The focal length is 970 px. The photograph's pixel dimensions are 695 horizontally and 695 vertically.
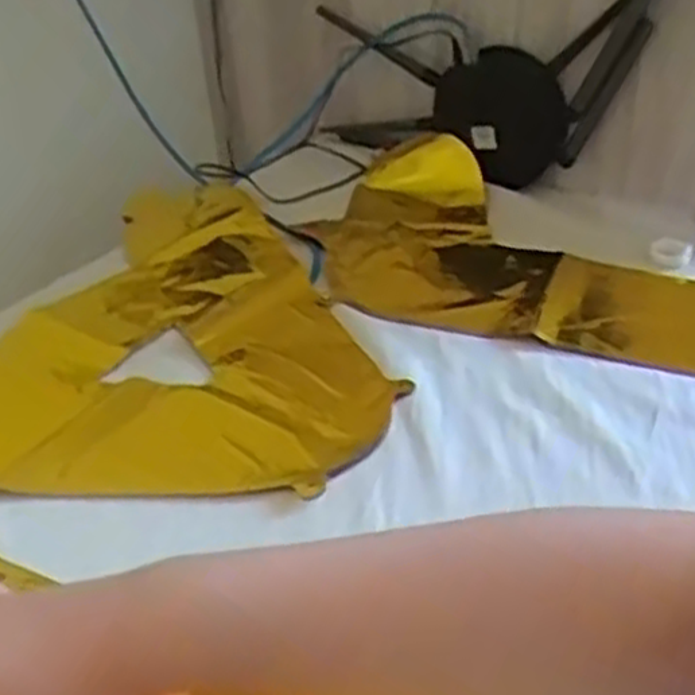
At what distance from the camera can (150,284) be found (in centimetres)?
72.8

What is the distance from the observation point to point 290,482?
1.770ft

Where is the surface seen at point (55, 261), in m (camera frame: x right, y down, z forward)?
(-0.255, -0.074, 0.878)

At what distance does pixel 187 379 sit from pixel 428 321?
17.3 cm

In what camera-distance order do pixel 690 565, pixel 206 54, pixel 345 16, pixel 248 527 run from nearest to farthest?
pixel 690 565
pixel 248 527
pixel 345 16
pixel 206 54

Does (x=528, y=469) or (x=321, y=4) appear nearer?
(x=528, y=469)

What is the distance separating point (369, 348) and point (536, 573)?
315mm

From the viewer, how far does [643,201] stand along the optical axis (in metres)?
0.791

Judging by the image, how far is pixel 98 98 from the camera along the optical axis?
835 millimetres

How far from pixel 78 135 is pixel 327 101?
234 millimetres

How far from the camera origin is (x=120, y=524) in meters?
0.542

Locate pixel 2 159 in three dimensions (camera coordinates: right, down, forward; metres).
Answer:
(-0.289, -0.157, 0.848)

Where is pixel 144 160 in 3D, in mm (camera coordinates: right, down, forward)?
(-173, -159, 854)

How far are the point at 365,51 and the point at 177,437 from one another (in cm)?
43.8

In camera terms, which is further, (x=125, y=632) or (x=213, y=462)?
(x=213, y=462)

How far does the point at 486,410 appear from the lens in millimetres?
588

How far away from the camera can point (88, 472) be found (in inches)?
24.05

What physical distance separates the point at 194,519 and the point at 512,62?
1.531 ft

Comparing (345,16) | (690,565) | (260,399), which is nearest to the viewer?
(690,565)

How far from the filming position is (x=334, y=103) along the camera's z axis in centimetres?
93.4

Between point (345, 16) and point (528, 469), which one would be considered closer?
point (528, 469)

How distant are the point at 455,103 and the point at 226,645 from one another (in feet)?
1.929

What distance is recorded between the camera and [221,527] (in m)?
0.534
